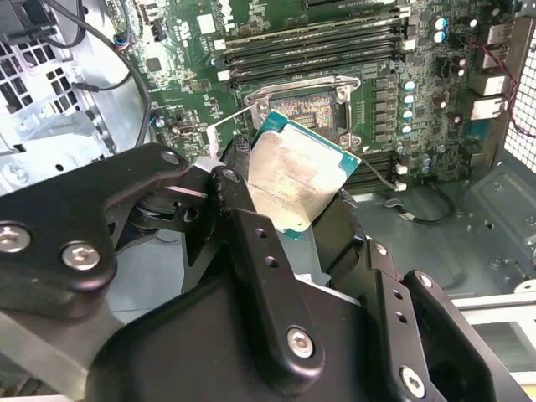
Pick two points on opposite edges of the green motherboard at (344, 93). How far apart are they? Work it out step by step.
Actual size ≈ 29.6 cm
Edges: (151, 93), (502, 93)
Size in the image = 502 - 151 = 351 px
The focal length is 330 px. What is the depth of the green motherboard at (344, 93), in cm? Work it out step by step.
Depth = focal length × actual size / size in the image = 330 × 29.6 / 351 = 27.8 cm
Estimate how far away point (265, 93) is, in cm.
29.2
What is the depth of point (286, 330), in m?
0.06
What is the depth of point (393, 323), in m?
0.08
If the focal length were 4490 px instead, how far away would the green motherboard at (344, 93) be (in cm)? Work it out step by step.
Depth = focal length × actual size / size in the image = 4490 × 29.6 / 351 = 378.6 cm
